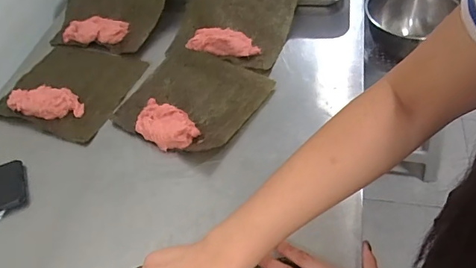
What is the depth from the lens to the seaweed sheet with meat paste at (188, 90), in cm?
64.6
